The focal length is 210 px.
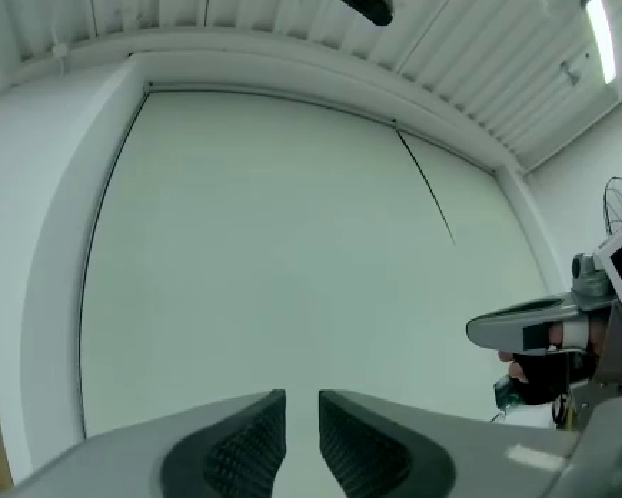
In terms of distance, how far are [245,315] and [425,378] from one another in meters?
0.739

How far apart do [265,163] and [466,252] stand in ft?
4.050

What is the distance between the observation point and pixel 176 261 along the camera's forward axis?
0.605m

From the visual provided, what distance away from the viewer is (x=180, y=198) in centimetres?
70.9

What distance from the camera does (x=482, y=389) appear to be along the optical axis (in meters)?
0.791

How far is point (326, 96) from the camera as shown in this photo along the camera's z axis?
52.78 inches

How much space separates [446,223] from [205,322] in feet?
4.490

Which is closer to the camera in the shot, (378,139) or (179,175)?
(179,175)

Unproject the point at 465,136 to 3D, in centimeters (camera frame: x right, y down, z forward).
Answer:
(145.3, -111.2, 177.0)

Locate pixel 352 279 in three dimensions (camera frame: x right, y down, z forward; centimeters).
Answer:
(15.5, 11.2, 79.2)

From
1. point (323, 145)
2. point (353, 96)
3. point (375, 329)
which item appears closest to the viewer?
point (375, 329)

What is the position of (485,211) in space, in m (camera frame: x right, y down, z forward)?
(1.479, -0.373, 1.602)

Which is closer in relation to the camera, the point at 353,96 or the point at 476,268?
the point at 476,268

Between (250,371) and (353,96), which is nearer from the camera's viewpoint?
(250,371)

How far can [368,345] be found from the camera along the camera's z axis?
2.271 ft

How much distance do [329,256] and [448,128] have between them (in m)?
1.825

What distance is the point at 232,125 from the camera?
3.212ft

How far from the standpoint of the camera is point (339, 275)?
781 millimetres

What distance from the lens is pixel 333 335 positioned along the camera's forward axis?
66.7cm

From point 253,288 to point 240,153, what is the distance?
0.610 m

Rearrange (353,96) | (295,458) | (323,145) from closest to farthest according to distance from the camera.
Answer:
(295,458) → (323,145) → (353,96)

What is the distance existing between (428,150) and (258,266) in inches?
66.90

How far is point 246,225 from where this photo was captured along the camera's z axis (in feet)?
2.447
